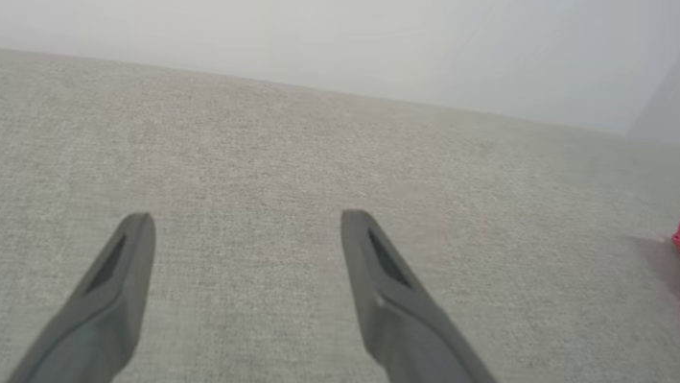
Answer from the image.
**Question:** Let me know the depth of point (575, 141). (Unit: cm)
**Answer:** 44.9 cm

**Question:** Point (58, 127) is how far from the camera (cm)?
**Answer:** 25.8 cm

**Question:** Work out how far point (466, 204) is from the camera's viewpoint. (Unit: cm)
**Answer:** 30.3 cm

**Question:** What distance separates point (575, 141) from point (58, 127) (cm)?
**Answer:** 42.5 cm

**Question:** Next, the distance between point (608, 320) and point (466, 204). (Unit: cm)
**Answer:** 8.9 cm

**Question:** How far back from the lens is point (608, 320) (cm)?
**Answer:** 26.0 cm

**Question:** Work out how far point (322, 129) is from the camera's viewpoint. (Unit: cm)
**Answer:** 33.3 cm

